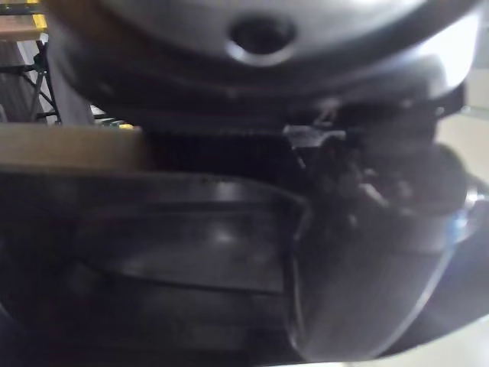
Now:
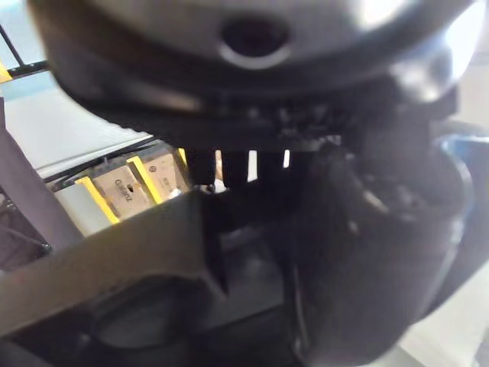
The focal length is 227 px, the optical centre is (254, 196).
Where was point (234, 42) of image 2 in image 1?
on the gripper
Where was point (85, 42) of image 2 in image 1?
on the gripper
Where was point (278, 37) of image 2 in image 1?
on the gripper
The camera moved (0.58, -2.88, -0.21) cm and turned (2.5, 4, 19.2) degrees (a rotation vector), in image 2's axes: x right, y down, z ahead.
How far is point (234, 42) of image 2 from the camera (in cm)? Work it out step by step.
In image 1: it moves with the camera, so can't triangulate
Depth ~ 4.5 cm
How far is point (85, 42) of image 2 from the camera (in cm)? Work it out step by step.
In image 1: it moves with the camera, so can't triangulate
Depth ~ 4.6 cm
